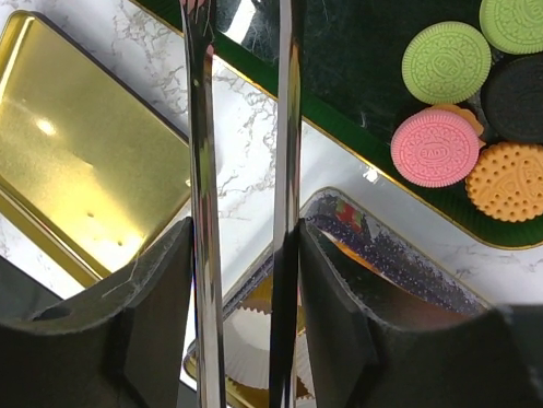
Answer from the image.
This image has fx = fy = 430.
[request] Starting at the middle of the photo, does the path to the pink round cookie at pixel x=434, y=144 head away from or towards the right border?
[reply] towards
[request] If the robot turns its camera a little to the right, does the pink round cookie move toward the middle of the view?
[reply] yes
